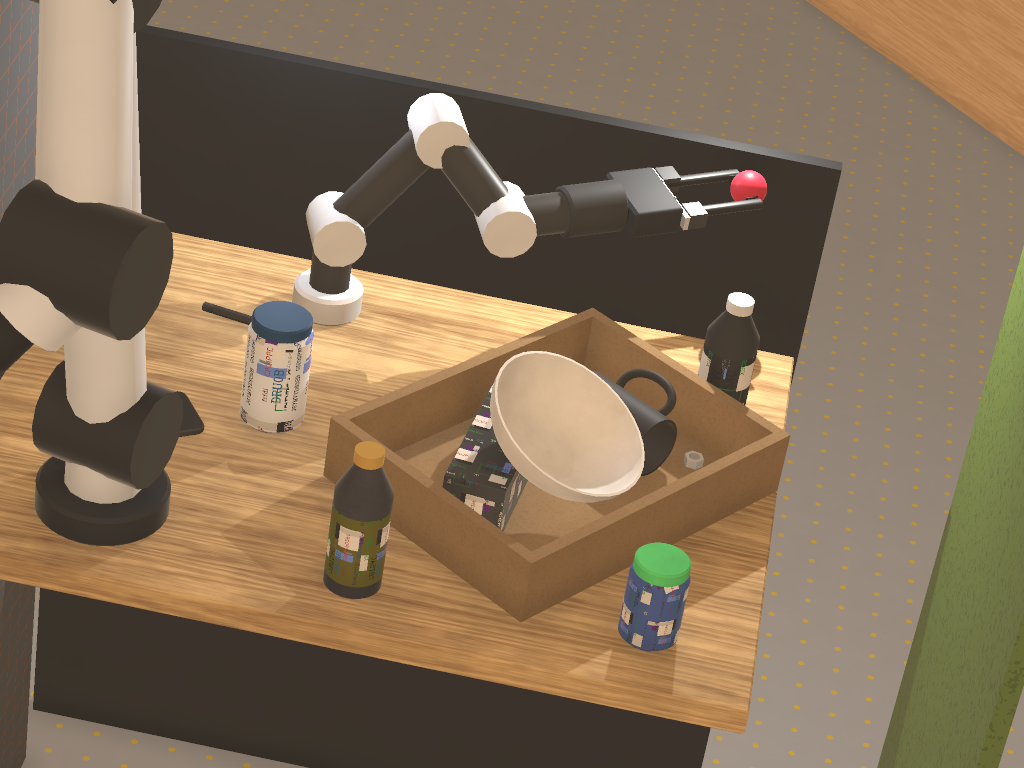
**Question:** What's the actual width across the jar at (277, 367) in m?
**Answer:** About 0.07 metres across.

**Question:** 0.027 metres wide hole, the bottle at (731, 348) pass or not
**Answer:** no

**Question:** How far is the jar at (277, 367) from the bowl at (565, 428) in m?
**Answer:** I get 0.31 metres.

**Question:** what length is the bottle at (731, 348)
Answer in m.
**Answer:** I'd put the bottle at (731, 348) at 0.11 metres.

